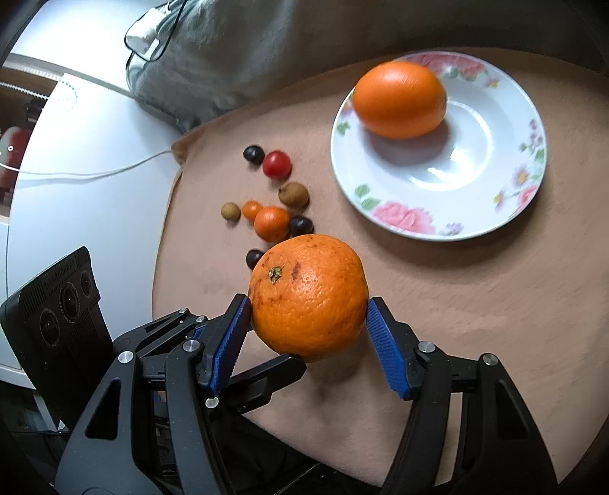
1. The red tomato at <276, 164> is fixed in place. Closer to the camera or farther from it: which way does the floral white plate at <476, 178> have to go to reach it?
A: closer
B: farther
B
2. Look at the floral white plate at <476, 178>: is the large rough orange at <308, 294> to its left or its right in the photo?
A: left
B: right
A
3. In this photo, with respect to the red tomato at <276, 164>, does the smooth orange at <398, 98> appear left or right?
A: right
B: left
A
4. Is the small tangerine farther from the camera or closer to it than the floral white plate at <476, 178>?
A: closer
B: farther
B
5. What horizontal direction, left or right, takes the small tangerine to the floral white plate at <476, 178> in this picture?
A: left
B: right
B
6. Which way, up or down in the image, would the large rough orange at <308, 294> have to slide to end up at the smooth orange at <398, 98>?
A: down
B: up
B
